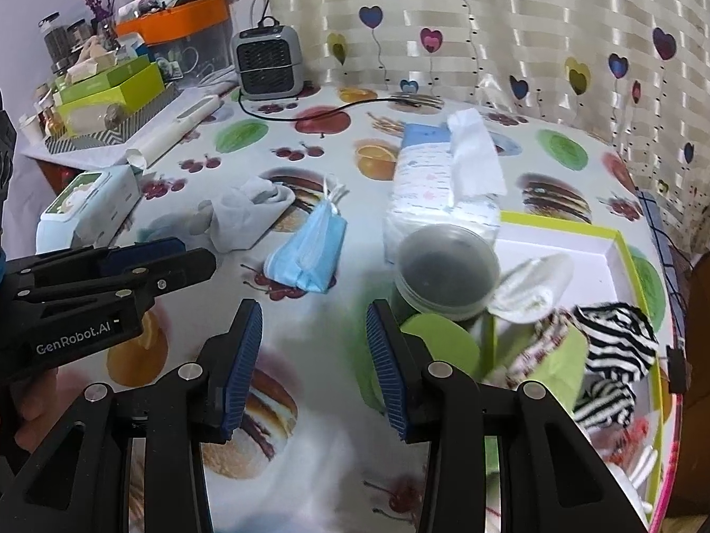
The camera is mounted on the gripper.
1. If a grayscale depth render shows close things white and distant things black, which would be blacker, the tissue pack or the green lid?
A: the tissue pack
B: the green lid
A
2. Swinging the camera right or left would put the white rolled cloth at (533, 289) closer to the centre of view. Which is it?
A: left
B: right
B
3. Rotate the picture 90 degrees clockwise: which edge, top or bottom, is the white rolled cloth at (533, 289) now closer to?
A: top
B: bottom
B
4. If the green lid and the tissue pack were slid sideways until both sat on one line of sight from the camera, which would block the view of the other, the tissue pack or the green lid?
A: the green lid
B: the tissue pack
A
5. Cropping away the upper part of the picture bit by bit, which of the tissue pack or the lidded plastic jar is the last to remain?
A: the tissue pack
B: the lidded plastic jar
B
